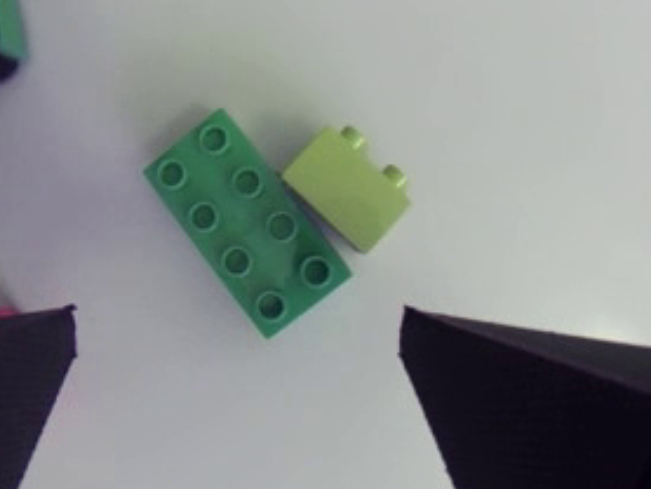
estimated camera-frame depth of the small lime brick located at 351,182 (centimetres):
13.9
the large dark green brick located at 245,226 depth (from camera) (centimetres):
15.2
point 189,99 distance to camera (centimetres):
17.1
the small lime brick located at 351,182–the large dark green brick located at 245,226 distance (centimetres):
3.4
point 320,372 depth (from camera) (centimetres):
17.2
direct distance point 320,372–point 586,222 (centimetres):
10.3
